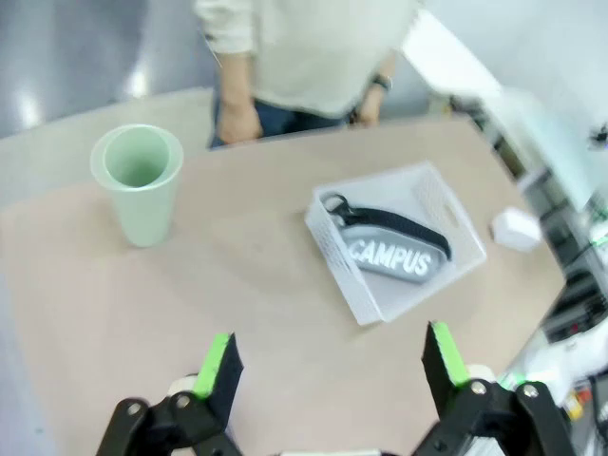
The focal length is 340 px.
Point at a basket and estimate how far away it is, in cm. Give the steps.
Pixel: (335, 262)
Edge pixels: (364, 176), (428, 297)
Size in the image = sqrt((428 - 364)**2 + (297 - 176)**2) = 137 px
Real size ~ 21.6 cm
Depth = focal length * real size / size in the image = 340 * 21.6 / 137 = 53.6 cm
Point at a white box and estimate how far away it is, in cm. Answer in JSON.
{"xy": [518, 228], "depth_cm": 68.6}
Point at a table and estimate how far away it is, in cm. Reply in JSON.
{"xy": [237, 284], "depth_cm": 47.0}
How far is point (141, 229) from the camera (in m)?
0.395
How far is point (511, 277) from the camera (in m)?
0.698
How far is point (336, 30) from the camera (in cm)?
54.1
